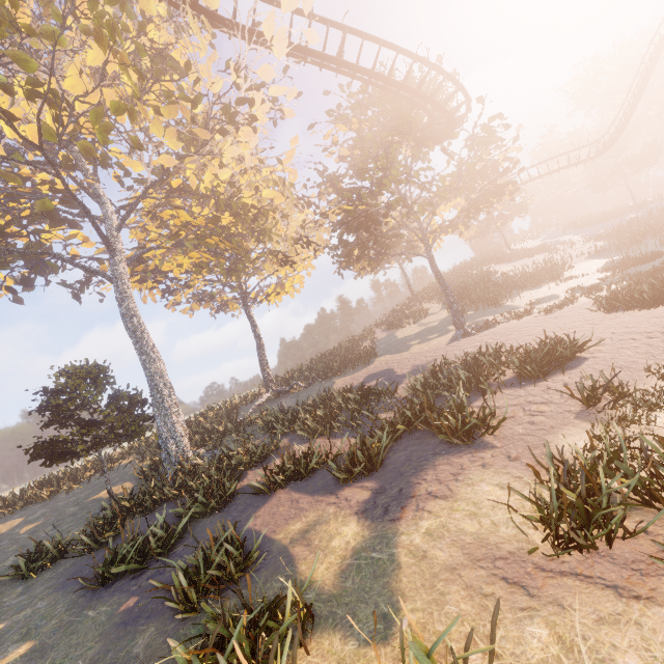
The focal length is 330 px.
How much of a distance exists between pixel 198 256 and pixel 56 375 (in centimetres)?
1192

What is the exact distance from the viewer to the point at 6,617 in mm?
8961

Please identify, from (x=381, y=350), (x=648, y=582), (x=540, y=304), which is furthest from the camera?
(x=381, y=350)

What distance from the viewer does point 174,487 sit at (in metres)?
13.0

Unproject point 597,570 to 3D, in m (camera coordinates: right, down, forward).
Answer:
(3.73, 3.35, 4.67)

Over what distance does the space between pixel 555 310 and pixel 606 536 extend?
1898 centimetres

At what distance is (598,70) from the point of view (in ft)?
178

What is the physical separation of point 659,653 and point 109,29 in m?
20.3

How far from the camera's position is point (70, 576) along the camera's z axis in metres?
9.98

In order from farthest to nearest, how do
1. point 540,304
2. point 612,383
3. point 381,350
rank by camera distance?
point 381,350 → point 540,304 → point 612,383

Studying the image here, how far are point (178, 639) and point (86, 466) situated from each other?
20192 mm

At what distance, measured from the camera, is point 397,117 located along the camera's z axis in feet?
70.5

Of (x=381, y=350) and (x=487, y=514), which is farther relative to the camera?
(x=381, y=350)

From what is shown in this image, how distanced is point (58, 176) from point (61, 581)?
15.7m

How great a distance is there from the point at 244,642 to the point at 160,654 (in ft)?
8.25

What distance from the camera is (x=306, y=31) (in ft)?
51.2

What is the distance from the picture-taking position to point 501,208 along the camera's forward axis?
3941cm

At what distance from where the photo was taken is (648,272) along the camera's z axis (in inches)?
798

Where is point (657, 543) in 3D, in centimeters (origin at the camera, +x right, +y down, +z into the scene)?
(423, 275, 432)

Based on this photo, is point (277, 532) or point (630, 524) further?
point (277, 532)

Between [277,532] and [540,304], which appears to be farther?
[540,304]

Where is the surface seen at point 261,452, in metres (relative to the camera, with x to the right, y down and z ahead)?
(-3.08, 5.31, 14.58)

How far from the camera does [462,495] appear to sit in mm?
7227
